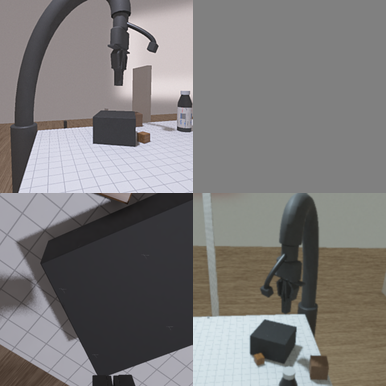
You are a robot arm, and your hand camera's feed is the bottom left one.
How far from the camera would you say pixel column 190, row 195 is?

0.188 m.

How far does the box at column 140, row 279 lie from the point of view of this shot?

0.198 m.

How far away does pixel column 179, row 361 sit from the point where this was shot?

0.326 m.

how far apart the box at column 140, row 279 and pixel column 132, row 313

0.028 m.

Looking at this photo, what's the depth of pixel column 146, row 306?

0.208 m.

